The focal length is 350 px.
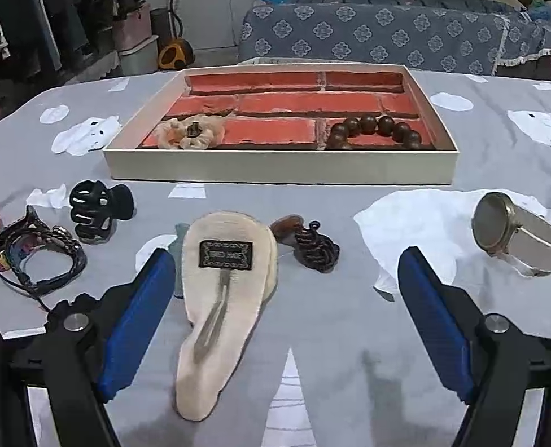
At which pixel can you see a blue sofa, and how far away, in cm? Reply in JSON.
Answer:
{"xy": [397, 30], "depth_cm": 129.7}

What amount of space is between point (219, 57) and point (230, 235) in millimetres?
3291

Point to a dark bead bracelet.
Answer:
[379,126]

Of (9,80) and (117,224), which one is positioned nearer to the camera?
(117,224)

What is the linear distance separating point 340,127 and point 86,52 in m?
2.245

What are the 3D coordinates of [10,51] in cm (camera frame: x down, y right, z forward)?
(-69.8, -120.6, 107.9)

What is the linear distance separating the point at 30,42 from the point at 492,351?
188.8 centimetres

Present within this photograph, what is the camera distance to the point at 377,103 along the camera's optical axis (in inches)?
16.09

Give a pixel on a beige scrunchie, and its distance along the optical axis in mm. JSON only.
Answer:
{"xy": [191, 135], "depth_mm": 345}

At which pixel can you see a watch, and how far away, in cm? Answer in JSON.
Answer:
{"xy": [515, 236], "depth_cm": 19.9}

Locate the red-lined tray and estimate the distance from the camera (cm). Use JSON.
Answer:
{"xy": [284, 171], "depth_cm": 29.3}

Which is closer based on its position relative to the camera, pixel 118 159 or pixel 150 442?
pixel 150 442

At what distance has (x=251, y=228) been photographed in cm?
20.3

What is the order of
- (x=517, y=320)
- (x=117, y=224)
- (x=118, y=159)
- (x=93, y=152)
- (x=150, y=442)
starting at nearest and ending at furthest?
(x=150, y=442) < (x=517, y=320) < (x=117, y=224) < (x=118, y=159) < (x=93, y=152)

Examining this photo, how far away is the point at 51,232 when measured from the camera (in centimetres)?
24.7

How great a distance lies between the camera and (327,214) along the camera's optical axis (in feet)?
0.889

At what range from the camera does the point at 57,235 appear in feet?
0.807

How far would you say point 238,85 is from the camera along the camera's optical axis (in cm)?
47.5

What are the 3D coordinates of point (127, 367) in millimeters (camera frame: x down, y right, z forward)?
(36, -36, 75)

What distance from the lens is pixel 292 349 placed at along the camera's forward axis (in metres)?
0.187

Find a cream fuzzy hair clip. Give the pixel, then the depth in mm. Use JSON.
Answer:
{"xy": [222, 301], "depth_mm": 196}

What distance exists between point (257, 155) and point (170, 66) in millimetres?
3086

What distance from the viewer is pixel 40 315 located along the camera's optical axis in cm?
20.4
